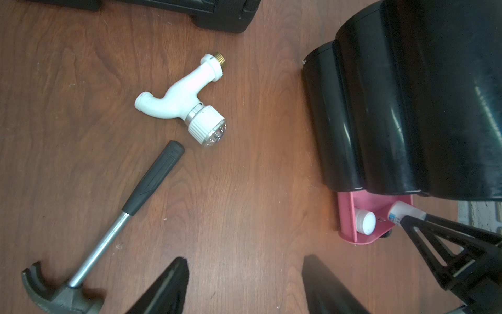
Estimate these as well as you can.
**How far would the fingers have to move in a straight line to touch the white pipe fitting (inches)?**
6.0

**Report the hammer's offset above or below the gripper's aim line in the end effector's frame. Use inches.**
2.7 down

**Which way is the hammer from the gripper, left or right?**
left

**How much more must the gripper move forward for its fingers to be level with the hammer (inches)?**
0.6

